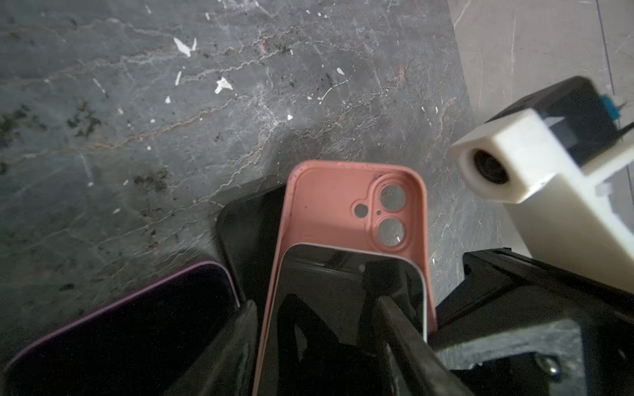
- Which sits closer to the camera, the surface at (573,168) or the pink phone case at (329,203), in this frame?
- The surface at (573,168).
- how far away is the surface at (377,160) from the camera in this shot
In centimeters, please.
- 21.8 cm.
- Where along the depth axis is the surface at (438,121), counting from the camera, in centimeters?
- 33.3 cm.
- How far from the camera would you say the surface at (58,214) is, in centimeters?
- 8.3 cm.
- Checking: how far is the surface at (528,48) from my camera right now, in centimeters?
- 42.2 cm.
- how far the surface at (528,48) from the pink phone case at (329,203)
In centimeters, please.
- 56.2 cm.
